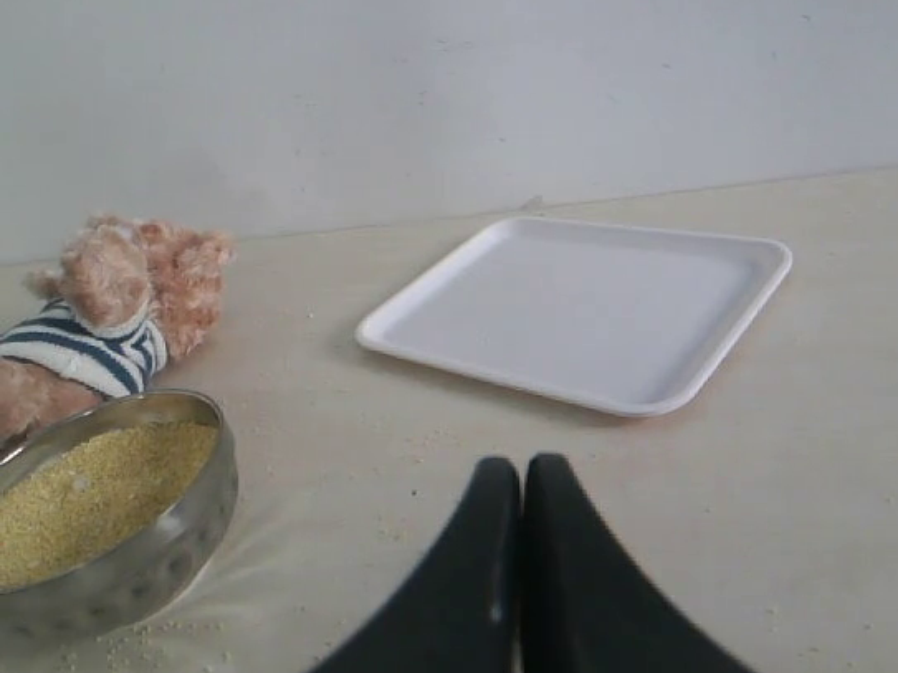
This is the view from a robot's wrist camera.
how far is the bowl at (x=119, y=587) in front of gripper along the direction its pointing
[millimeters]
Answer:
186mm
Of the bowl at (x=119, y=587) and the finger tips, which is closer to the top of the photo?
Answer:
the finger tips
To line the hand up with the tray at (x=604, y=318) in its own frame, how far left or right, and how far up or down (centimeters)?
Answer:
5.7cm right, then 12.7cm down
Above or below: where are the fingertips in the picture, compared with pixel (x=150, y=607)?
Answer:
above
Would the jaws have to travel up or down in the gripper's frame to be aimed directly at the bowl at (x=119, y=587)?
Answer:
down
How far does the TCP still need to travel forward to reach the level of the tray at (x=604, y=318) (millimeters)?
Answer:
390mm
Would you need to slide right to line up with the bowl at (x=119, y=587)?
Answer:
no
